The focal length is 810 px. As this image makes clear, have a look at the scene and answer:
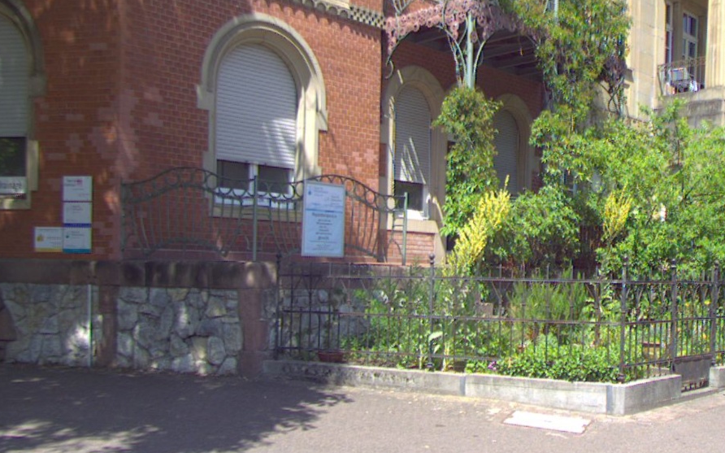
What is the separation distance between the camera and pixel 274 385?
29.7 ft

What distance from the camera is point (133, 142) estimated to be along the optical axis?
10.7 m

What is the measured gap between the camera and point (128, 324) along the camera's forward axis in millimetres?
10266

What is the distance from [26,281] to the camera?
10780 millimetres

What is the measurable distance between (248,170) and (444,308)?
4442 millimetres

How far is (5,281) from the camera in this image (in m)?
10.9

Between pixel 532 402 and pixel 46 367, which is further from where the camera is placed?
pixel 46 367

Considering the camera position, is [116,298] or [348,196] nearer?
[116,298]

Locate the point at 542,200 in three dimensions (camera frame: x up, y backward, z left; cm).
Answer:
(41, -1282, -291)

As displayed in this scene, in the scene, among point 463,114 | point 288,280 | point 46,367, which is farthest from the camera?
point 463,114

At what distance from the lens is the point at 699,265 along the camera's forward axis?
11.9 m

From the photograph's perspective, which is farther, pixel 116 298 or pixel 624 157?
pixel 624 157

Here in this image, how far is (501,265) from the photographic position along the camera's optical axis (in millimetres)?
12577

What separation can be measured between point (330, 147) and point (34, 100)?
161 inches

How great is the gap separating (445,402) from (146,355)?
4006 millimetres

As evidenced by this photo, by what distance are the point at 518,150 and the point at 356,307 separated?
717cm

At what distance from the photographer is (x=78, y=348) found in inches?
412

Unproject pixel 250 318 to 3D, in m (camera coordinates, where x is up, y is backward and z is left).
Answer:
(-1.03, -9.54, 1.28)

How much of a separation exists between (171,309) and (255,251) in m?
1.28

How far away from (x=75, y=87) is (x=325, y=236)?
362 cm

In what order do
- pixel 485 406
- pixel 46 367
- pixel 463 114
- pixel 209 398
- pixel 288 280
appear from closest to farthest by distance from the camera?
pixel 485 406, pixel 209 398, pixel 288 280, pixel 46 367, pixel 463 114

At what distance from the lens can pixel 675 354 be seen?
9576 mm

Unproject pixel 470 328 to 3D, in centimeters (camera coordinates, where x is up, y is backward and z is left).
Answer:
(-112, -904, -123)
